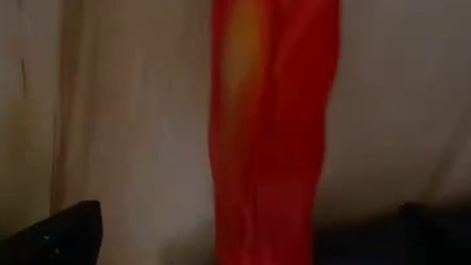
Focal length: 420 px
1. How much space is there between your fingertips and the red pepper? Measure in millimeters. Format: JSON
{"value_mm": 30}
